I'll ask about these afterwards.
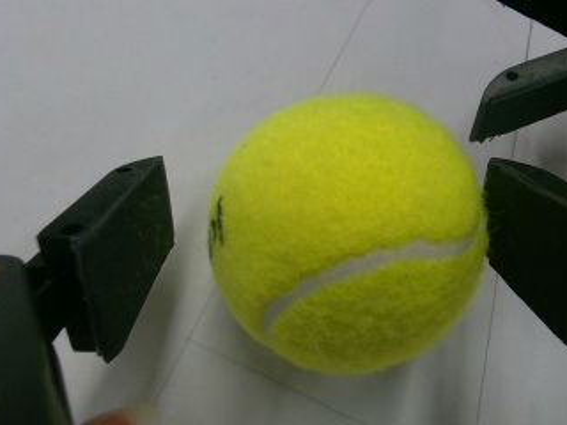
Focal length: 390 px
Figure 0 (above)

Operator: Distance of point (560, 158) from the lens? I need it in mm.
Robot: 185 mm
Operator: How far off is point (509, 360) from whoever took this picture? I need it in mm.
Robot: 131 mm
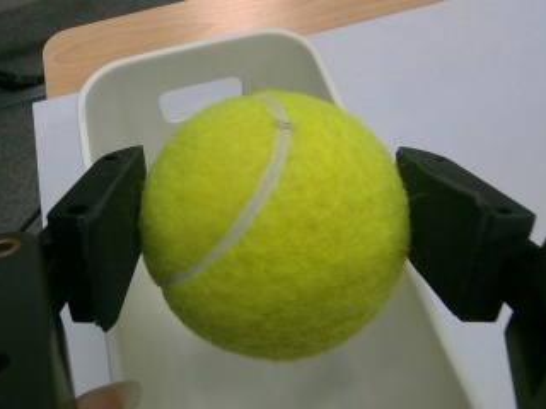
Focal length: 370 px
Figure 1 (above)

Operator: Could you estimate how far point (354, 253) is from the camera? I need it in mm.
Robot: 68 mm
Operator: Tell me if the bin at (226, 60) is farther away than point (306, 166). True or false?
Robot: true
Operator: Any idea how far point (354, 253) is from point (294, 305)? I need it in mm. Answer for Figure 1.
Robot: 14 mm
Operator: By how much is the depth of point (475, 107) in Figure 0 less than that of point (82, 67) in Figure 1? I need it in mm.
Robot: 117 mm
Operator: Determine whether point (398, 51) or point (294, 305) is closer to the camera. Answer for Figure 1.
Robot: point (294, 305)
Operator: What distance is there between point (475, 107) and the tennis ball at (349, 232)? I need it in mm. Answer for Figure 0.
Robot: 157 mm
